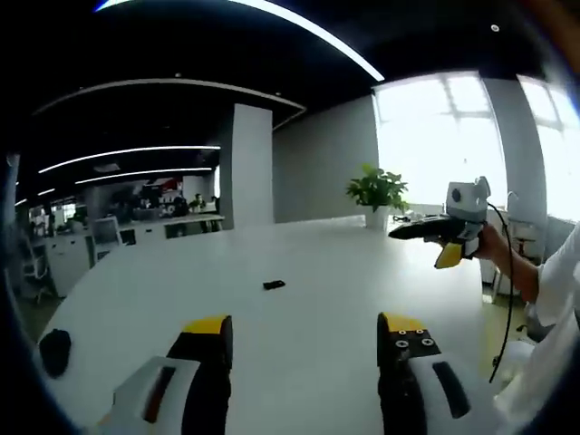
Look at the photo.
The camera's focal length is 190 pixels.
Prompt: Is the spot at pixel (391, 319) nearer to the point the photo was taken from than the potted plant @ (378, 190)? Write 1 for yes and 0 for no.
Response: 1

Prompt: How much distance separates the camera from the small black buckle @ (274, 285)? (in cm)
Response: 36.6

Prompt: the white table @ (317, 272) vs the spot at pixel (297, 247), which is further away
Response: spot at pixel (297, 247)

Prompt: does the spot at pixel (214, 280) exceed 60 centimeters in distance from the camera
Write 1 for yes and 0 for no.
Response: 0

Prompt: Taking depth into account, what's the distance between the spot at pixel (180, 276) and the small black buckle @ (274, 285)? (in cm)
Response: 24.2

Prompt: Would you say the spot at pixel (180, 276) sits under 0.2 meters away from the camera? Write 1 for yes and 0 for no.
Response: 0

